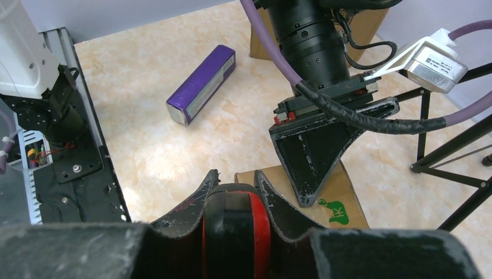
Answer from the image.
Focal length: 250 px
Which horizontal direction in the frame leads the purple carton at [187, 102] to the box at [335, 210]? right
Would you say the purple carton at [187, 102] is wider than 0.02 metres? yep
Relative to the photo, should the box at [335, 210] be pushed down or up so it arrives at the purple carton at [187, 102]? up
Depth from the camera, the purple carton at [187, 102] as reference: is the box at [335, 210] closer or farther? closer
